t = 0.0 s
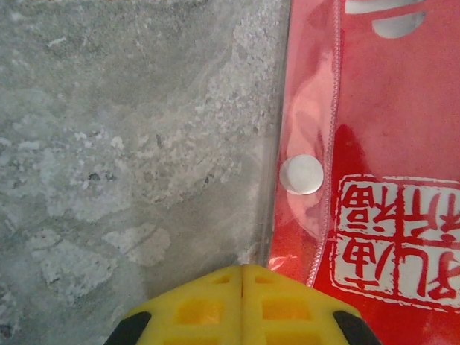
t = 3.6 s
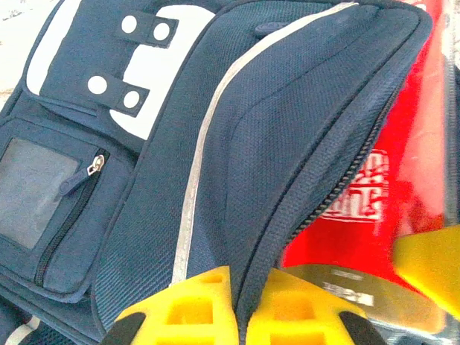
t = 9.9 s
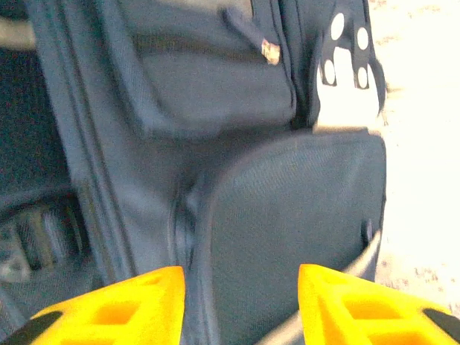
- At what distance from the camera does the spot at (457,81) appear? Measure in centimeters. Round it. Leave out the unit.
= 62
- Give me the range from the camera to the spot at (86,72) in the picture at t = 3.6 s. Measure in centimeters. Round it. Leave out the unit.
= 25
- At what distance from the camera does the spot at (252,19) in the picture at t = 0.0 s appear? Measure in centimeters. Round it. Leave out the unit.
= 9
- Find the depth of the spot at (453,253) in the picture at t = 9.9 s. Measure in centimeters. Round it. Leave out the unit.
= 57
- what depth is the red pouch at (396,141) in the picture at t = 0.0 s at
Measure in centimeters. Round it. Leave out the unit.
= 9
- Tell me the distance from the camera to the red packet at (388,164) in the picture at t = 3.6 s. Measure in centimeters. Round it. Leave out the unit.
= 13
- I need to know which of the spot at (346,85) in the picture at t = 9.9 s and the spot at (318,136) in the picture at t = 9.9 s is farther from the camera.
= spot at (346,85) in the picture at t = 9.9 s
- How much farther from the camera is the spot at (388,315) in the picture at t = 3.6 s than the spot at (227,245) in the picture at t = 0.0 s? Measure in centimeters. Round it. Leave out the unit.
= 3
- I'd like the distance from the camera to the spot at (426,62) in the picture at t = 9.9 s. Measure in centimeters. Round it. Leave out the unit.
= 58
